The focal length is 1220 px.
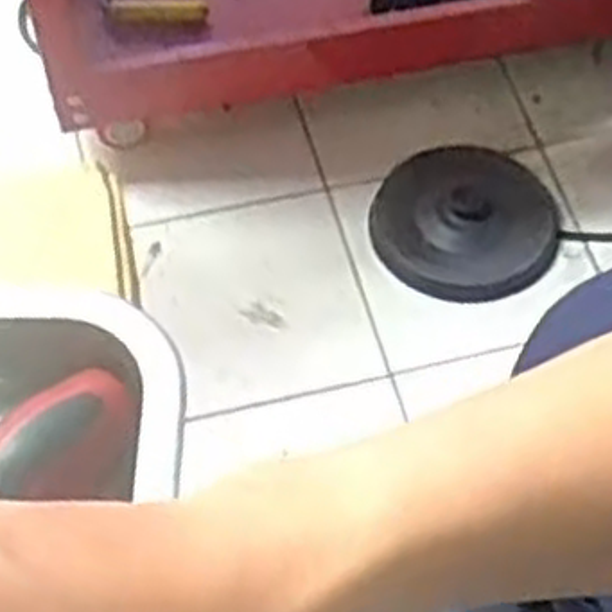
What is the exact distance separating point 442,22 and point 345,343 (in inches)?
11.22

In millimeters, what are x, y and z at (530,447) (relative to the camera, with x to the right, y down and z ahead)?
(55, 34, 294)

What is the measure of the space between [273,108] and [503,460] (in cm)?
81.2

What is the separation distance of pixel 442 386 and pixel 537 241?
15.2cm

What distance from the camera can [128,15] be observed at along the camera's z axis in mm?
1088

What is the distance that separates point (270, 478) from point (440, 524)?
42mm

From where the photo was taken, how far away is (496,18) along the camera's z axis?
3.406ft

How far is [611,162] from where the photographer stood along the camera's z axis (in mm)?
1095

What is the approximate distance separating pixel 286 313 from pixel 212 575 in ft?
2.446

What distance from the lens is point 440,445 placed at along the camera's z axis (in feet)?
0.969

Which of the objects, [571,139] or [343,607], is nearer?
[343,607]

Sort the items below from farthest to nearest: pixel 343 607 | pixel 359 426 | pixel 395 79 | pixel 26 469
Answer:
pixel 395 79
pixel 359 426
pixel 26 469
pixel 343 607

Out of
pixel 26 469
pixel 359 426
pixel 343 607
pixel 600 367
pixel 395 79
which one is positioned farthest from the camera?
pixel 395 79

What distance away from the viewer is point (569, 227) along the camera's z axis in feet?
3.428

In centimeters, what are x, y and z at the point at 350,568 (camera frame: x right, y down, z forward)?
(1.0, 5.7, 26.2)

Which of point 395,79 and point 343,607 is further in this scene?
point 395,79

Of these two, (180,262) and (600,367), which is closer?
(600,367)

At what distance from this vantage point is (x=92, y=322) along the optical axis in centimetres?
39.1

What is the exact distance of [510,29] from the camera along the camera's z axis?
1.058 meters

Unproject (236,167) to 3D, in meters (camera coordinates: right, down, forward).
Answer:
(-0.060, -0.118, 1.085)

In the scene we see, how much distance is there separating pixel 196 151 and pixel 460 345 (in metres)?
0.286

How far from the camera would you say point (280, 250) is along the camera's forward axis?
3.345ft

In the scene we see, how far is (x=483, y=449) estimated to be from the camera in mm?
293
